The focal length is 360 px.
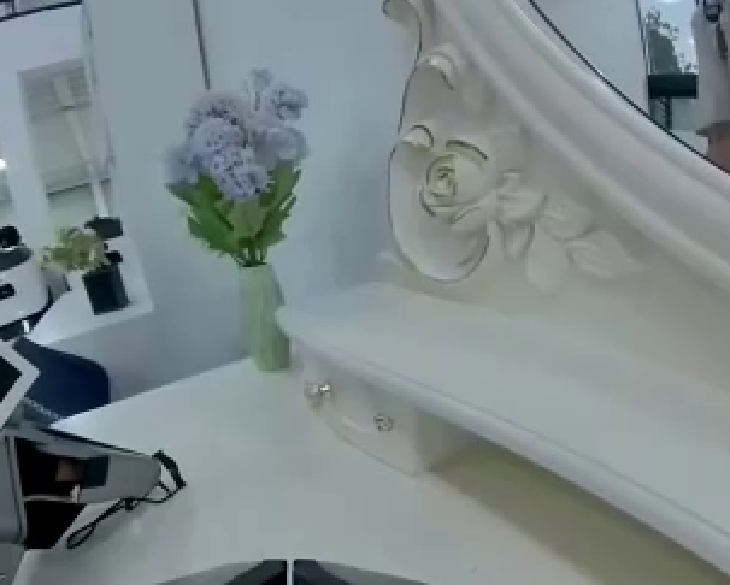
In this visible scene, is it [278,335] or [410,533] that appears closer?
[410,533]

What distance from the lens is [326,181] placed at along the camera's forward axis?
52.8 centimetres

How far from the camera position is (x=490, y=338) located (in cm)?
24.3

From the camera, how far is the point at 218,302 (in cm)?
91.1

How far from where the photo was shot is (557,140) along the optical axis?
214 mm

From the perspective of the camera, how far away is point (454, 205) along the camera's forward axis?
283 millimetres

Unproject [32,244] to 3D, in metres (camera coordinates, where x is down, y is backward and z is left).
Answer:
(-0.474, -1.979, 2.290)

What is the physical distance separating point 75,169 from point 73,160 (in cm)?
10.1

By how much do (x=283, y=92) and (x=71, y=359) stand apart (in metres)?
0.71

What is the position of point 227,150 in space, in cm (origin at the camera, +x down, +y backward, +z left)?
(-11.9, -28.3, 10.7)

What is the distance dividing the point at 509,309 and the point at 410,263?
10.9 cm

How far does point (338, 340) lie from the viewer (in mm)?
258

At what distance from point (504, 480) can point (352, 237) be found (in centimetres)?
35.9

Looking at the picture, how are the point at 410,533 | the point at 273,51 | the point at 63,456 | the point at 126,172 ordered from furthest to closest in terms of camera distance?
1. the point at 126,172
2. the point at 273,51
3. the point at 410,533
4. the point at 63,456

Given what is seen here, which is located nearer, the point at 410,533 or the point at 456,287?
the point at 410,533

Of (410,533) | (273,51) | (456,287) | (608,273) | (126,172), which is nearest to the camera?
(410,533)

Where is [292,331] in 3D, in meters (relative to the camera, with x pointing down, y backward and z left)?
(0.031, -0.297, 0.059)

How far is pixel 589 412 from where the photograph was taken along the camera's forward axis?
0.508 ft

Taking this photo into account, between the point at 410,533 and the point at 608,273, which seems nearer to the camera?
the point at 410,533

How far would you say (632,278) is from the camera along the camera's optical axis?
7.99 inches

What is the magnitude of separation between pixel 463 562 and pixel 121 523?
0.24 metres

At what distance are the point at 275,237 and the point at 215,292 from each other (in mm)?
586

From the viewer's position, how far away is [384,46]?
14.59 inches
